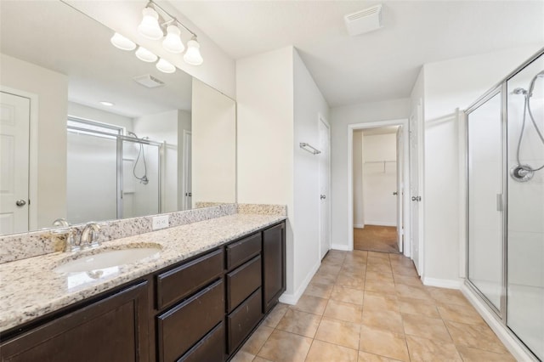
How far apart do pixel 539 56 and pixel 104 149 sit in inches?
106

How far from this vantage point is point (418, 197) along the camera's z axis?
2.80 m

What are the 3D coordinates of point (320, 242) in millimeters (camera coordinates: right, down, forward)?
(683, 861, 3281)

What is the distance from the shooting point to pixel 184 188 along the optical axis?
76.5 inches

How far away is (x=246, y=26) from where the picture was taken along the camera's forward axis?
1.95 metres

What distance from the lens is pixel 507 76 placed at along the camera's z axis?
1791 mm

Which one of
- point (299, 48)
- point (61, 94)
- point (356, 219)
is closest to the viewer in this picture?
point (61, 94)

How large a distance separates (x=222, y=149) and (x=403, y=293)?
2.36 meters

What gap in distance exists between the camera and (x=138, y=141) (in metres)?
1.55

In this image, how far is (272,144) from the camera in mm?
2289

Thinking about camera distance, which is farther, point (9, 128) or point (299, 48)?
point (299, 48)

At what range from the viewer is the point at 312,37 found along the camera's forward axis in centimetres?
212

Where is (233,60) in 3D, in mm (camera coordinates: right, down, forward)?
(-405, -1261, 2461)

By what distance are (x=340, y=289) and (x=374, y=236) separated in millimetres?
2693

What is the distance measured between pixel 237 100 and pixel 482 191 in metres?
2.59

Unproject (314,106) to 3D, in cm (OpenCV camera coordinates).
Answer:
(54, -96, 304)

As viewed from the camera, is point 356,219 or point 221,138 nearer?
point 221,138

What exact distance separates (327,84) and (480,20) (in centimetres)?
156

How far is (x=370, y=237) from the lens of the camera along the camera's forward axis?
15.6ft

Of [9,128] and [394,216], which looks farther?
[394,216]

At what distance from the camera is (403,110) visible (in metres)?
3.68

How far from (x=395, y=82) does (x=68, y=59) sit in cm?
336

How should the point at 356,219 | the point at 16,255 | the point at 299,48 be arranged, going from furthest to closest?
the point at 356,219 → the point at 299,48 → the point at 16,255
